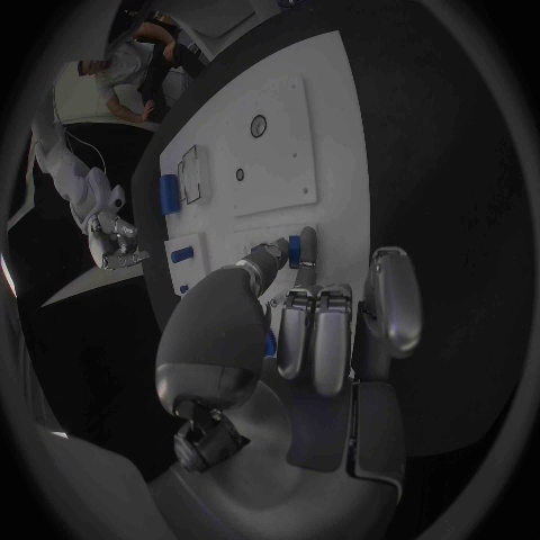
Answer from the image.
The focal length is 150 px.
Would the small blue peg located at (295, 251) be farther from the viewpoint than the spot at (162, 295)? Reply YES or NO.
NO
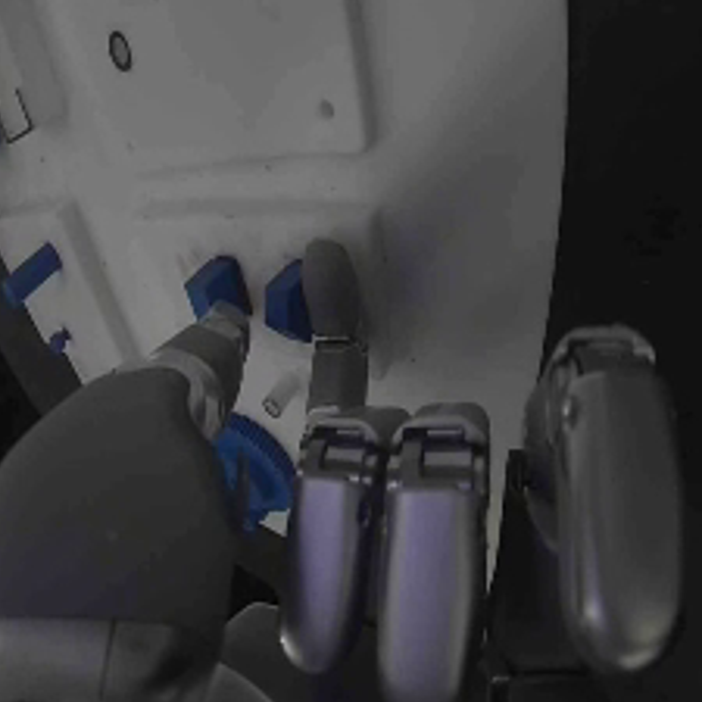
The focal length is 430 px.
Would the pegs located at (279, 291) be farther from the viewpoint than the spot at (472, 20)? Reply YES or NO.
YES
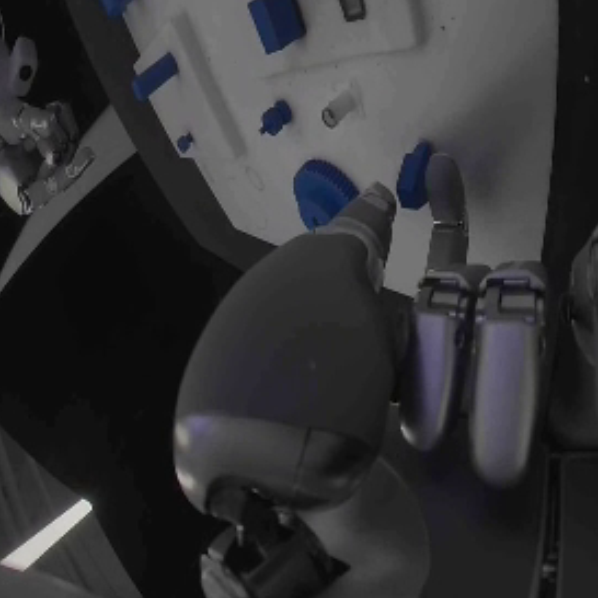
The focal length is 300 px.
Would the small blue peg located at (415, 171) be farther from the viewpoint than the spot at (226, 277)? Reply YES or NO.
NO
